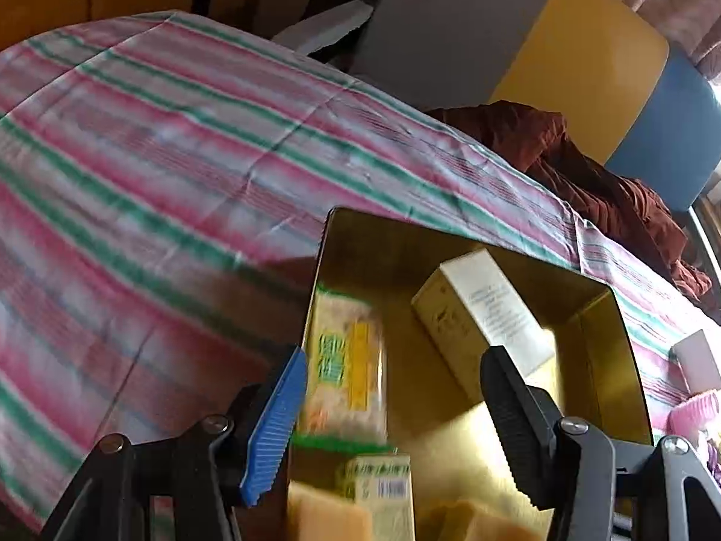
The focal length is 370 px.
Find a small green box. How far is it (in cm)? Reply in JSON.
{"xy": [386, 513], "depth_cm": 15.6}
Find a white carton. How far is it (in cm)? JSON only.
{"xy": [482, 314], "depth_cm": 23.8}
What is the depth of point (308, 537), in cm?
12.0
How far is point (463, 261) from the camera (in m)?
0.261
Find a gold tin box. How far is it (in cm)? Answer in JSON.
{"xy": [611, 332], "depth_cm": 30.1}
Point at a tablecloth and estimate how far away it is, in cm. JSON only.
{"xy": [99, 206], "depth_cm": 23.0}
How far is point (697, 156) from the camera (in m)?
0.832
